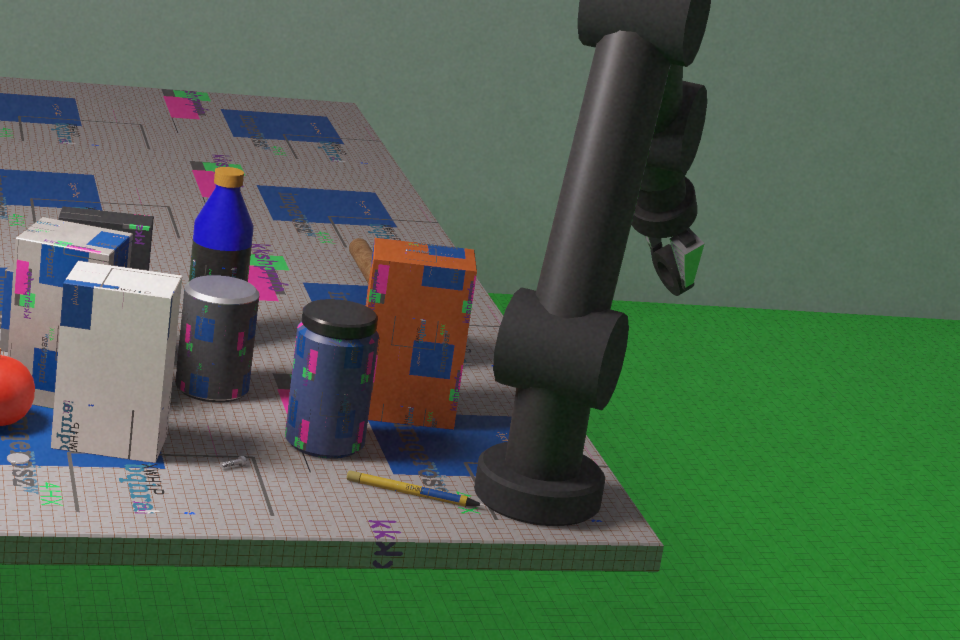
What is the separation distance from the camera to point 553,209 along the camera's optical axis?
5073 millimetres

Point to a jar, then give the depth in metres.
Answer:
(332, 378), 1.934 metres

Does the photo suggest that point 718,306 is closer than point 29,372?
No

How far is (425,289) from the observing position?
2023 mm

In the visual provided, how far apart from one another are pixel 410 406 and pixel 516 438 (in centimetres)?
19.0

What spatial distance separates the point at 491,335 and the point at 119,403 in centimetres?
57.8

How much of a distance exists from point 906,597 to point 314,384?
2158 mm

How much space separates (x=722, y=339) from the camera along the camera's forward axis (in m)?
5.034

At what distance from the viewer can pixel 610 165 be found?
1.855 meters

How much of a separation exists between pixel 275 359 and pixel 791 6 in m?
3.096

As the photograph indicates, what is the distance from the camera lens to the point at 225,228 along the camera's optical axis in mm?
2139

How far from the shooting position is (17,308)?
6.428 feet

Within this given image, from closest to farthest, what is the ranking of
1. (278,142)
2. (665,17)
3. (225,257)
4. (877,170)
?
(665,17), (225,257), (278,142), (877,170)

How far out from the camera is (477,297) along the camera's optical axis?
2465mm

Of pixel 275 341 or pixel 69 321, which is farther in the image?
pixel 275 341

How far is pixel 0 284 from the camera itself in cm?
228.3

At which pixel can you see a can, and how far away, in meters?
[217, 338], 2.029 meters

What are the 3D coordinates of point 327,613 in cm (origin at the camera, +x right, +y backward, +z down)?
(-25.4, -346.1, 48.9)

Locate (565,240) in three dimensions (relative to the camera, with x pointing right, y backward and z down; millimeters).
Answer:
(77, -1865, -71)
